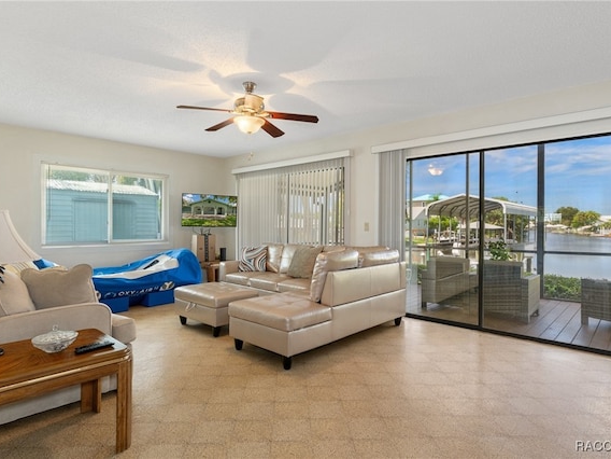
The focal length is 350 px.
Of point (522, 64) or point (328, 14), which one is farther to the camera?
point (522, 64)

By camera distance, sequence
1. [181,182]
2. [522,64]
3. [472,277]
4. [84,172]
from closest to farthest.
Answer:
1. [522,64]
2. [472,277]
3. [84,172]
4. [181,182]

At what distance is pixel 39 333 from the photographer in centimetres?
206

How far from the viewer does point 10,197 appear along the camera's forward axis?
481 centimetres

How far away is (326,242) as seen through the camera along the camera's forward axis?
5.39 meters

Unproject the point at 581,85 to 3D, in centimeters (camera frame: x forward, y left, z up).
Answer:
(325, -258, 134)

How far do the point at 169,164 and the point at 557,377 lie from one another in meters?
6.21

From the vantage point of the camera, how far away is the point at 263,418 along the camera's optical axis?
2.15m

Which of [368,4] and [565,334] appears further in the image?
[565,334]

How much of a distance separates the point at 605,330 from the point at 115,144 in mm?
6797

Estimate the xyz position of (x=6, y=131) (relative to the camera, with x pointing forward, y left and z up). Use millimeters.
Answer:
(4755, 3972, 1295)

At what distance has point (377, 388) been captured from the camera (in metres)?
2.54

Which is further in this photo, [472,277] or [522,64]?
[472,277]

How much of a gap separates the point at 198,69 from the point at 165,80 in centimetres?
46

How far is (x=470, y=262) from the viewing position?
4060 mm

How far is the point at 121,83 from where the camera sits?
3321mm

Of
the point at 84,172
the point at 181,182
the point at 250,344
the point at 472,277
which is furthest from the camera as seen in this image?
the point at 181,182

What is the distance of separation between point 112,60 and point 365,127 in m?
3.08

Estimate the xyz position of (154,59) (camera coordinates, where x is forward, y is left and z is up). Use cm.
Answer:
(282, 120, 135)

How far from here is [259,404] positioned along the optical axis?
91.0 inches

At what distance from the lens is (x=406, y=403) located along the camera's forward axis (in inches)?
91.6

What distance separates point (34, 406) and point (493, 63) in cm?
399

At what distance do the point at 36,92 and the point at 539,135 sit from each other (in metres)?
5.07
